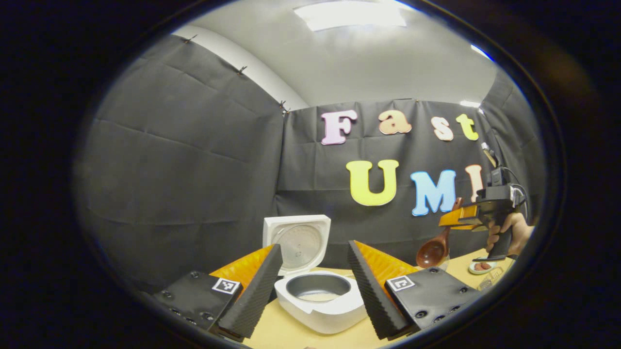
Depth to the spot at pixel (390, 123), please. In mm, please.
roughly 1018 mm
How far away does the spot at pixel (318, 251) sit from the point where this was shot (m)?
roughly 0.569 m
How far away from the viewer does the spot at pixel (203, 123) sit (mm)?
roughly 641 mm
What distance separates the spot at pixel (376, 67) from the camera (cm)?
roughly 170.4 cm
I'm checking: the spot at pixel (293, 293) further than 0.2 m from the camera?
yes
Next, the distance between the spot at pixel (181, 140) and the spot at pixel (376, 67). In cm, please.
roughly 269.7 cm
